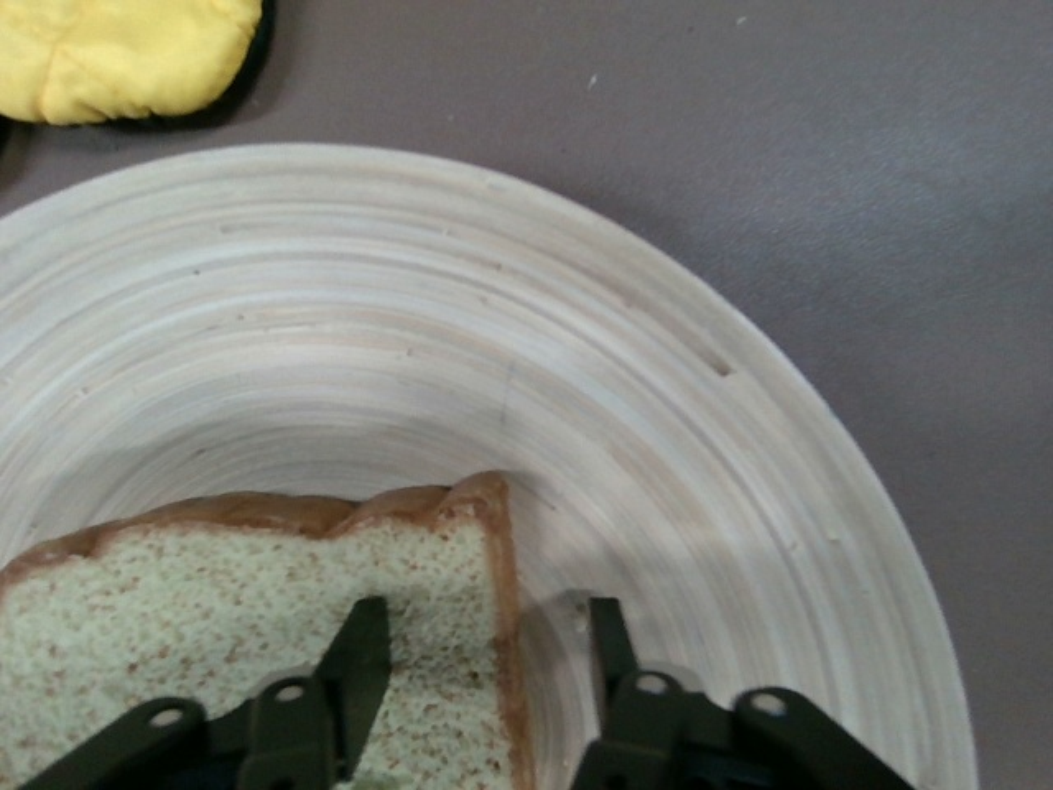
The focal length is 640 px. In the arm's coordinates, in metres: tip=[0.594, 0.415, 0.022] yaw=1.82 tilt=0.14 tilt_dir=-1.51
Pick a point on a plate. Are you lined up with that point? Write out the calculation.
Plate: at (301, 320)
Spot straight below the gripper: (488, 629)
Offset right in the picture ≈ -0.044 m
Offset up in the picture ≈ 0.079 m
Picture right, in the arm's axes = (cos(yaw), sin(yaw)) = (cos(1.82), sin(1.82)) = (-0.247, 0.969)
Picture up, in the arm's axes = (-sin(yaw), cos(yaw)) = (-0.969, -0.247)
Move = offset right × picture right + offset up × picture up = -0.044 × (-0.247, 0.969) + 0.079 × (-0.969, -0.247) = (-0.066, -0.062) m
Target = tip + move = (0.594, 0.415) + (-0.066, -0.062) = (0.528, 0.353) m
Length of the move = √((-0.066)² + (-0.062)²) = 0.091 m
Lined up (within 0.02 m)? 0.091 ≥ 0.02, so no
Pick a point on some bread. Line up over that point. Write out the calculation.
Bread: at (199, 596)
Spot straight below the gripper: (488, 629)
Offset right in the picture ≈ -0.068 m
Offset up in the picture ≈ 0.014 m
Picture right, in the arm's axes = (cos(yaw), sin(yaw)) = (cos(1.82), sin(1.82)) = (-0.247, 0.969)
Picture up, in the arm's axes = (-sin(yaw), cos(yaw)) = (-0.969, -0.247)
Move = offset right × picture right + offset up × picture up = -0.068 × (-0.247, 0.969) + 0.014 × (-0.969, -0.247) = (0.003, -0.069) m
Target = tip + move = (0.594, 0.415) + (0.003, -0.069) = (0.597, 0.346) m
Length of the move = √(0.003² + (-0.069)²) = 0.069 m
Lined up to begin with (within 0.02 m)? 0.069 ≥ 0.02, so no
